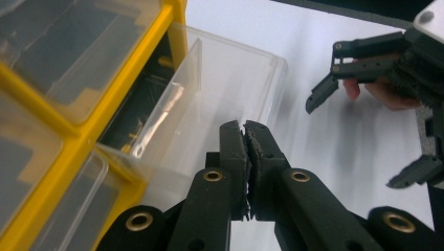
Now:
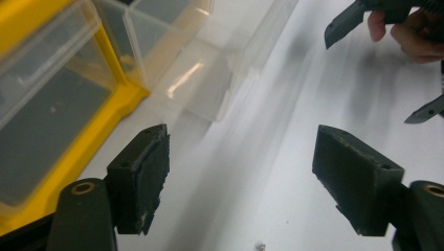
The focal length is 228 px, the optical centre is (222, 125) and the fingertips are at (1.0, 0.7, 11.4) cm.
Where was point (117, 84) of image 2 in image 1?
[121, 182]
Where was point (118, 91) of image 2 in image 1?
[123, 187]
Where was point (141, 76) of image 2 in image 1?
[139, 171]
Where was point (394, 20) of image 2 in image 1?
[366, 80]
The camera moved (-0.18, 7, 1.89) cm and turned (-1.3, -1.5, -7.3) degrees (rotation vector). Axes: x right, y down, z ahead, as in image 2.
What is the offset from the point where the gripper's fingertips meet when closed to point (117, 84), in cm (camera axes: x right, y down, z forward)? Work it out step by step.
In image 1: (121, 182)
Lens distortion: small
Corrected for the turn = (121, 182) rotated by (1.3, 1.5, 7.3) degrees = (123, 163)
Parallax in y = 163 - 84 = 79 px
Pixels from centre = 163 - 125 = 38 px
Depth = (focal length * move down - pixels from centre * move ahead) / parallax = (228 * 7 - 38 * 1.89) / 79 = (1596 - 71.82) / 79 = 1524.18 / 79 = 19.3 cm
Right of the camera = (x - centre x) * depth / focal length = (117 - 222) * 19.3 / 228 = -8.9 cm
Down from the camera = (y - centre y) * depth / focal length = (84 - 125) * 19.3 / 228 = -3.5 cm
Offset = (right, down, depth) - fingertips = (-8.9, -3.5, 19.3) - (1.0, 0.7, 11.4) = (-9.9, -4.2, 7.9) cm
If I closed now, would that point be between the fingertips? no
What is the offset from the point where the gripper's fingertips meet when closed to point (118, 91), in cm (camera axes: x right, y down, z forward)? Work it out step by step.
In image 1: (123, 187)
Lens distortion: small
Corrected for the turn = (123, 187) rotated by (1.3, 1.5, 7.3) degrees = (124, 168)
Parallax in y = 168 - 91 = 77 px
Pixels from centre = 168 - 125 = 43 px
Depth = (focal length * move down - pixels from centre * move ahead) / parallax = (228 * 7 - 43 * 1.89) / 77 = (1596 - 81.27) / 77 = 1514.73 / 77 = 19.7 cm
Right of the camera = (x - centre x) * depth / focal length = (118 - 222) * 19.7 / 228 = -9.0 cm
Down from the camera = (y - centre y) * depth / focal length = (91 - 125) * 19.7 / 228 = -2.9 cm
Offset = (right, down, depth) - fingertips = (-9.0, -2.9, 19.7) - (1.0, 0.7, 11.4) = (-10.0, -3.6, 8.3) cm
If I closed now, would that point be between the fingertips? no
